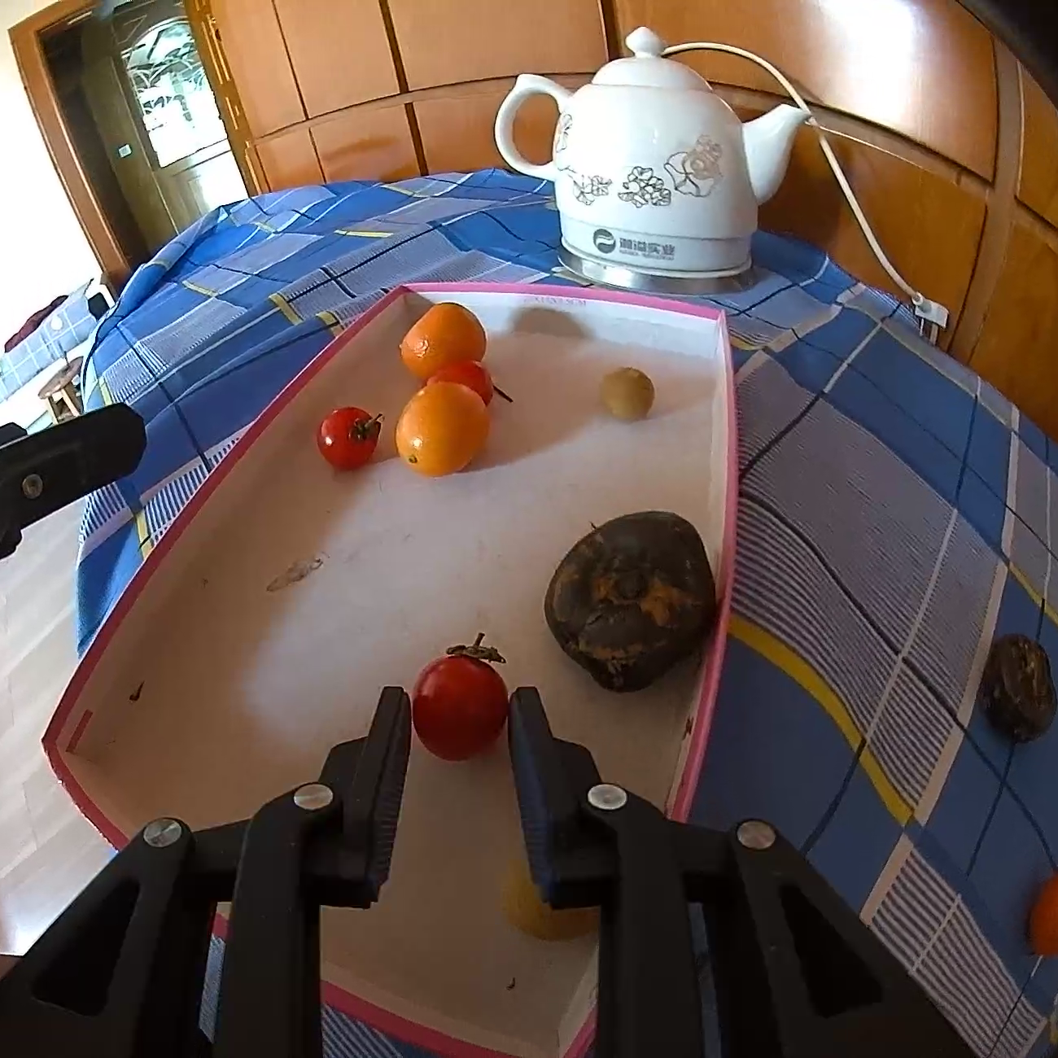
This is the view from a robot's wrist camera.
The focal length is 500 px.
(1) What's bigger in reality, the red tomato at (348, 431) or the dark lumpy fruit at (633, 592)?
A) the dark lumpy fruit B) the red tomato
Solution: A
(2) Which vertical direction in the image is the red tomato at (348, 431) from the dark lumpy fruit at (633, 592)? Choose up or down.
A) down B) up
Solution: B
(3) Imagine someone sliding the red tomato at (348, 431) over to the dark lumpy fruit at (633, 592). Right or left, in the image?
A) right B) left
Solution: A
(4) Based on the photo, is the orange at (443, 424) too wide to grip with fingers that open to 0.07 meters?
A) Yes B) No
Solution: B
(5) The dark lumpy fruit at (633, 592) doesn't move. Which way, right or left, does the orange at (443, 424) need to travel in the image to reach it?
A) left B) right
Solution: B
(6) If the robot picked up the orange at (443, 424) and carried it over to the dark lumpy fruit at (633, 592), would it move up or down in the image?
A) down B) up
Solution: A
